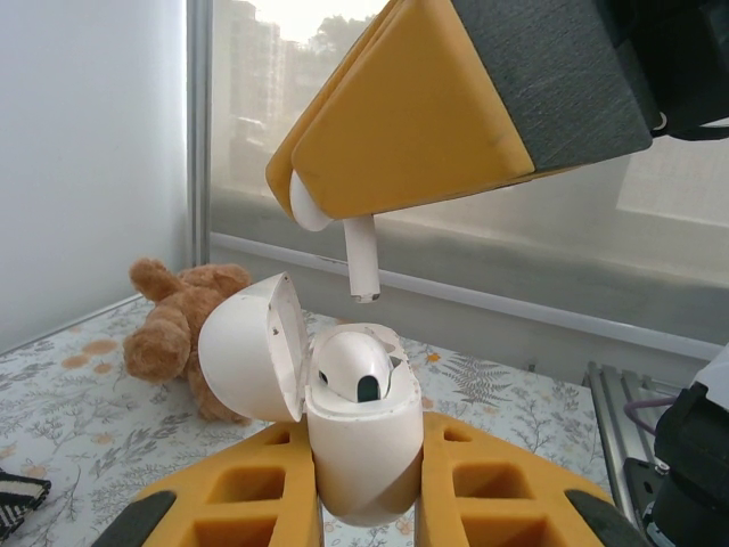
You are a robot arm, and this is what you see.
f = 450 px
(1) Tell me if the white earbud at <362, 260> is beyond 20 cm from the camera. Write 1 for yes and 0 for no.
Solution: 0
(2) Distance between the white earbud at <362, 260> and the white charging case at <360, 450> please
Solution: The white earbud at <362, 260> and the white charging case at <360, 450> sit about 4.0 cm from each other.
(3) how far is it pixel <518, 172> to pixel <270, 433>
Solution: Measured point to point, pixel <518, 172> and pixel <270, 433> are 6.3 cm apart.
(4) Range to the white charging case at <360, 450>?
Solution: The distance between the lens and the white charging case at <360, 450> is 7.0 cm.
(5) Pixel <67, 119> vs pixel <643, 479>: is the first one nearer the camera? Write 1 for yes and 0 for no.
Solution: 0
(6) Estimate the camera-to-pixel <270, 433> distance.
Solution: The camera is separated from pixel <270, 433> by 8.0 cm.
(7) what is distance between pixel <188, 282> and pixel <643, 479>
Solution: The actual distance between pixel <188, 282> and pixel <643, 479> is close to 59.3 cm.
